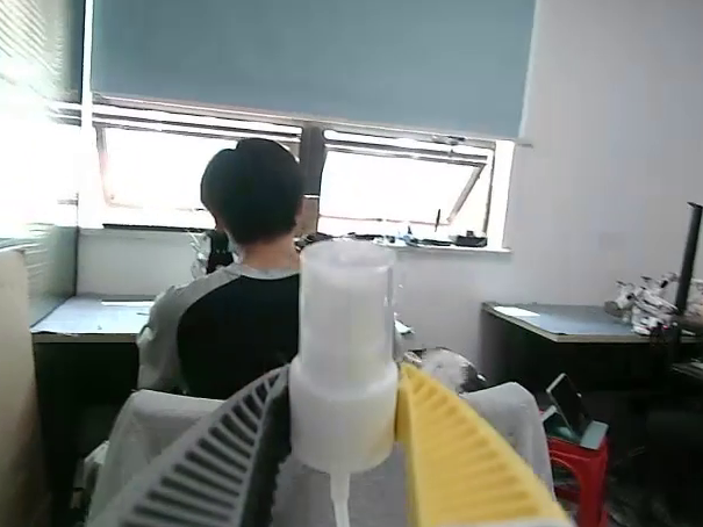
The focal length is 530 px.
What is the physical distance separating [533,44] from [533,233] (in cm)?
85.8

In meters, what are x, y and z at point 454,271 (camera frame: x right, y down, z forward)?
(0.488, 0.036, 2.509)

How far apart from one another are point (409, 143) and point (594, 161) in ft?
3.068

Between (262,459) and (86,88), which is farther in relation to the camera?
(86,88)

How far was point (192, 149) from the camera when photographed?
2.107 m

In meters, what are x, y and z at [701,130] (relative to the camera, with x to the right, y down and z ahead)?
(1.762, -0.671, 2.715)

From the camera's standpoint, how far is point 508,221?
2.533 meters

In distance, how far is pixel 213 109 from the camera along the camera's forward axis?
207.3 centimetres

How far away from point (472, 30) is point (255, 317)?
188.3cm

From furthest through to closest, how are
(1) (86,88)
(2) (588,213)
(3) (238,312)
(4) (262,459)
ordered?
(2) (588,213) > (1) (86,88) > (3) (238,312) > (4) (262,459)

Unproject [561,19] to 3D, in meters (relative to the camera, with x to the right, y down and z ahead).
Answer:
(0.940, -1.095, 2.402)

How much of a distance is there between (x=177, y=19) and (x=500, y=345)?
6.623 feet

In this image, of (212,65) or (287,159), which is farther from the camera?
(212,65)

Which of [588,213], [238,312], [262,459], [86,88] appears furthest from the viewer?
[588,213]

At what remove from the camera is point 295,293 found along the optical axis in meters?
0.900

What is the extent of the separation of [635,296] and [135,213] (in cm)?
216.2

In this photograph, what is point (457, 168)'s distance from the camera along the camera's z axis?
97.51 inches

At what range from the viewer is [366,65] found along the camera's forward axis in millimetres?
2171

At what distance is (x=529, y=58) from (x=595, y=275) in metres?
1.114

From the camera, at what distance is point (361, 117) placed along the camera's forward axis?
2206 mm

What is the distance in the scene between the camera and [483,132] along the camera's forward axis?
236.6 centimetres

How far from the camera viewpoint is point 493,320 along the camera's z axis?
260.3 centimetres
